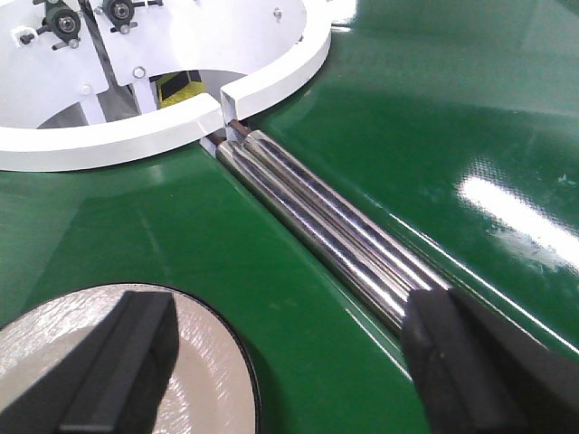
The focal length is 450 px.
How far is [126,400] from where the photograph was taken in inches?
3.12

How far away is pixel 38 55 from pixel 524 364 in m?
0.973

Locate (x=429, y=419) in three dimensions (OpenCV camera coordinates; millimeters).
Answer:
(31, 48, 100)

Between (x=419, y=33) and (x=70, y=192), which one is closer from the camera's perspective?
(x=70, y=192)

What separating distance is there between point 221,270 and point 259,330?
73 millimetres

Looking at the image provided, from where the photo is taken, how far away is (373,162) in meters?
0.529

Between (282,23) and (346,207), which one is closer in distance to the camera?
(346,207)

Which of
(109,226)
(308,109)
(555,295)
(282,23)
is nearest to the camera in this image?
(555,295)

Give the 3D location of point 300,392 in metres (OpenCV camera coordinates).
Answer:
(0.008, 0.142, 0.336)

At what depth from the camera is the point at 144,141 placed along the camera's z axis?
51.5cm

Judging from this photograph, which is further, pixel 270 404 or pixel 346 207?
pixel 346 207

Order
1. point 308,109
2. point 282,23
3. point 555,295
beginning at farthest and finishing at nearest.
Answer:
1. point 282,23
2. point 308,109
3. point 555,295

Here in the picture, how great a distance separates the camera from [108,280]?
41.4 centimetres

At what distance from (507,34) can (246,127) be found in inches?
18.61

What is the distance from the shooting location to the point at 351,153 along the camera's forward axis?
540 millimetres

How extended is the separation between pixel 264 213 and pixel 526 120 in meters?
0.359

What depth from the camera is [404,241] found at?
44.5cm

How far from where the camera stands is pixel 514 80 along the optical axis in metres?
0.639

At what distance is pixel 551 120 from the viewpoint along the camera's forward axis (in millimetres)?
570

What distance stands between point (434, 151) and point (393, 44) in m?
0.270

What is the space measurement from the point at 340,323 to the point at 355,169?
0.669 feet

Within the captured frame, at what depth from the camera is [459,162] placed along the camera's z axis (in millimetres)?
521

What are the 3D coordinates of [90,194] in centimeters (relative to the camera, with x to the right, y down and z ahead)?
(-21.9, -0.8, 49.2)
